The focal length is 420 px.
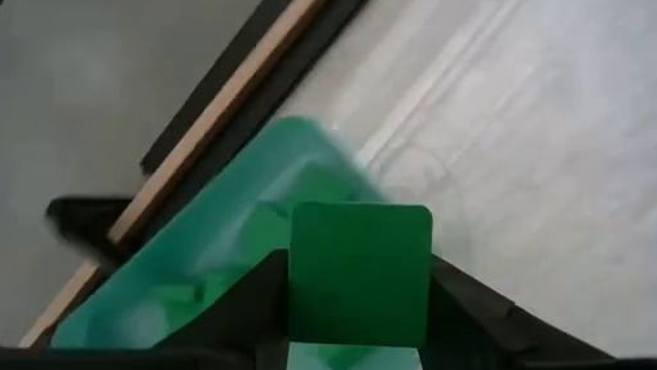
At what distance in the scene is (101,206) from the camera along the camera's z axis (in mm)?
284

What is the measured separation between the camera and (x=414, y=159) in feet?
0.826

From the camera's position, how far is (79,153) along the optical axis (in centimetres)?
124.1

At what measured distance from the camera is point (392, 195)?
0.253 metres

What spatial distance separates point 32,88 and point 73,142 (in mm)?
233

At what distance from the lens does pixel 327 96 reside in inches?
10.24

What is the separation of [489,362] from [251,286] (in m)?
0.044

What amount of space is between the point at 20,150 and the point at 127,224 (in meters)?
1.341

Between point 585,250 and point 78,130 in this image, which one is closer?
point 585,250

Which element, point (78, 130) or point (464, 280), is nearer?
point (464, 280)

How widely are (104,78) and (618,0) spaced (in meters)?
1.310

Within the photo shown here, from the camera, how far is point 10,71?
1289mm

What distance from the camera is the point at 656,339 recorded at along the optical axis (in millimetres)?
231

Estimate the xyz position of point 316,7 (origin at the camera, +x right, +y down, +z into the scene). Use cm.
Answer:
(-0.8, -10.4, 24.9)

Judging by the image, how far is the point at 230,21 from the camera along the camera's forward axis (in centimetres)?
115.8

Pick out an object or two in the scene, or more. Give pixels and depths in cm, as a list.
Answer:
- bin [208,289]: 24.2 cm
- green block [361,274]: 8.1 cm

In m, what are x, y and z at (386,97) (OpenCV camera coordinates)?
(0.034, -0.052, 0.255)

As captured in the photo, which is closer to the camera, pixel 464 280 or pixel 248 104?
pixel 464 280
